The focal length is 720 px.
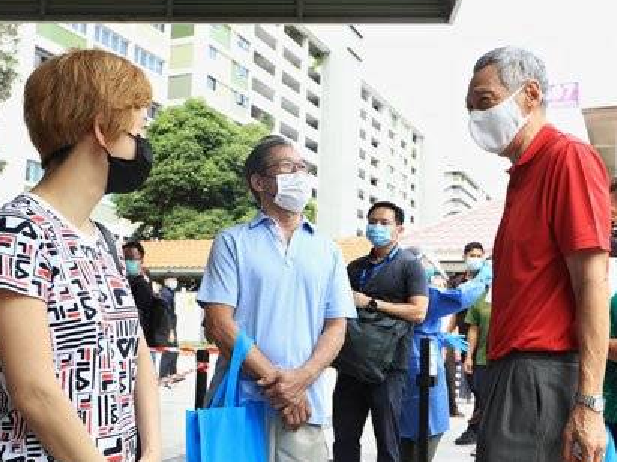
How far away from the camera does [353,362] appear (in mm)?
4309

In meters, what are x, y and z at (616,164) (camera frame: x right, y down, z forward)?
(10.26, -2.22, 24.10)

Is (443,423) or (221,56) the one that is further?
(221,56)

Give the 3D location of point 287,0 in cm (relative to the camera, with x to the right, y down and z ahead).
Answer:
(-20, -223, 707)

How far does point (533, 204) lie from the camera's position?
223 centimetres

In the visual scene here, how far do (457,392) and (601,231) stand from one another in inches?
417

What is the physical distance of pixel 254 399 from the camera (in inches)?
116

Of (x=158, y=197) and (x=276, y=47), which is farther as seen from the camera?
(x=276, y=47)

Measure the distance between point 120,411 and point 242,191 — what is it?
121 ft

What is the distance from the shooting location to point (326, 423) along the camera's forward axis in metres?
3.12

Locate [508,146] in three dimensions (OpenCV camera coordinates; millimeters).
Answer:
(664, -281, 2406)

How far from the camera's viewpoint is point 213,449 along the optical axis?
2.76 meters

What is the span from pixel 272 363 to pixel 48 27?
33550 mm

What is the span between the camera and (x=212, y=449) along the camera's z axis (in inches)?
109

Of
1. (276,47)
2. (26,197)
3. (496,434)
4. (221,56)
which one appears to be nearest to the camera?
(26,197)

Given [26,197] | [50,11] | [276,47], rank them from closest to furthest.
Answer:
[26,197] → [50,11] → [276,47]

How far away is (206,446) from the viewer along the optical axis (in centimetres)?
276

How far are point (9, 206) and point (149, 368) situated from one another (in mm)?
571

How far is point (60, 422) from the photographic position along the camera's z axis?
1.45 m

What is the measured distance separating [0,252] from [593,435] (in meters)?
1.58

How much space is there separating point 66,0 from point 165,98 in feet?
131

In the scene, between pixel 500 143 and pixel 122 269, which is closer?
pixel 122 269

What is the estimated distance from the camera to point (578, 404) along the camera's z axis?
6.59 ft
